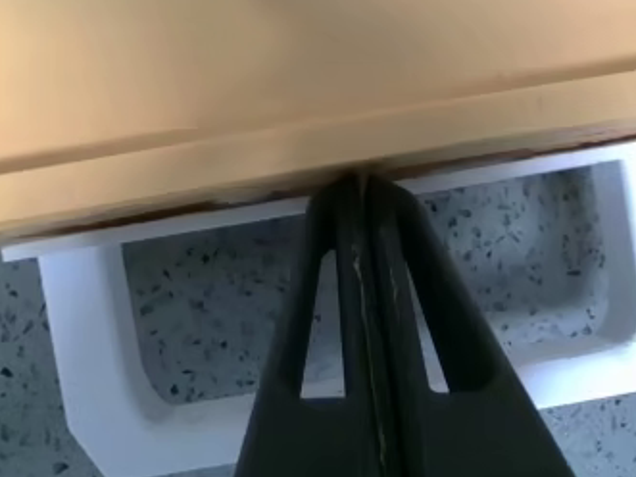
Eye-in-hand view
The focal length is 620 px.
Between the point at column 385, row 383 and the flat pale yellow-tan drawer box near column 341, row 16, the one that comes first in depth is the point at column 385, row 383.
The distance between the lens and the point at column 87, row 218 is 10.8 cm.
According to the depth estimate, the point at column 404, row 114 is 10.3 cm from the camera.
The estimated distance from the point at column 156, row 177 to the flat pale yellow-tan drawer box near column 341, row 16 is 4.2 cm.
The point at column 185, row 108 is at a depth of 10.5 cm.
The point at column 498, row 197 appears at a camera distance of 18.2 cm.
